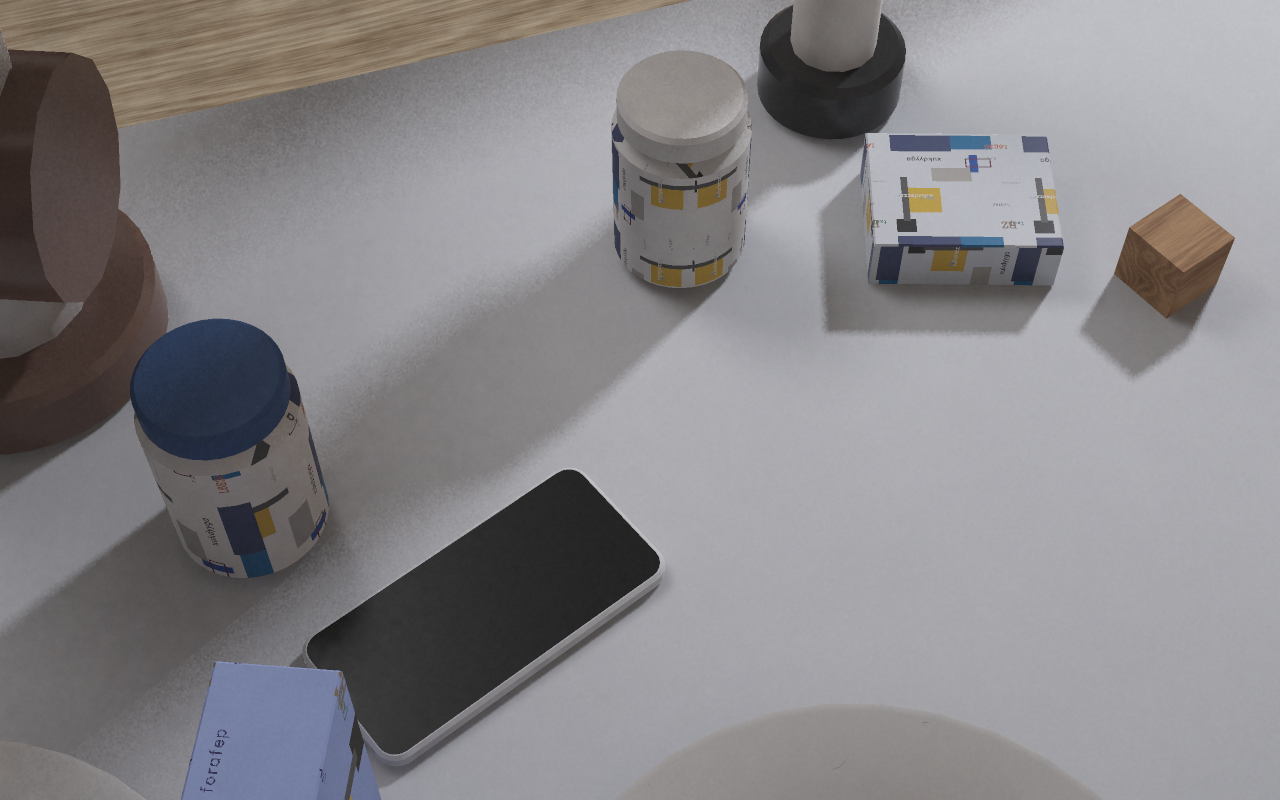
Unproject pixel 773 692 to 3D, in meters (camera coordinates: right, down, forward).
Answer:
(0.053, 0.117, 0.725)

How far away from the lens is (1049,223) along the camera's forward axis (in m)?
0.83

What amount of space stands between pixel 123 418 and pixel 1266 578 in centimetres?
49.6

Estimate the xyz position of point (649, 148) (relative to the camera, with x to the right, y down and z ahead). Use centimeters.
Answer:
(0.4, -10.7, 76.9)

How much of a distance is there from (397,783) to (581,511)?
13.8 centimetres

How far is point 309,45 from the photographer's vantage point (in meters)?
2.01

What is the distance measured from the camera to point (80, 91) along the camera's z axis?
2.402 feet

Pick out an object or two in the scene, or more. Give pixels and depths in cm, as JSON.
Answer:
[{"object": "jar", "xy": [680, 168], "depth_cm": 77.5}]

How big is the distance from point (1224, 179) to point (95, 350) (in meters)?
0.54

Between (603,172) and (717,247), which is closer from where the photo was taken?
(717,247)

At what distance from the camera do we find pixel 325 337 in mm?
829

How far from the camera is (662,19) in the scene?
0.95m

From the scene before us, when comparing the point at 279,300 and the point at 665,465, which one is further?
the point at 279,300

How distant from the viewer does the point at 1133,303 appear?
83.8 centimetres

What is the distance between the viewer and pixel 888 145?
85.7 cm

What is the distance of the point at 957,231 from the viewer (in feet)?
2.71

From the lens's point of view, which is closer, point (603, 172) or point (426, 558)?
point (426, 558)

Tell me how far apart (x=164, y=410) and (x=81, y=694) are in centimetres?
13.1
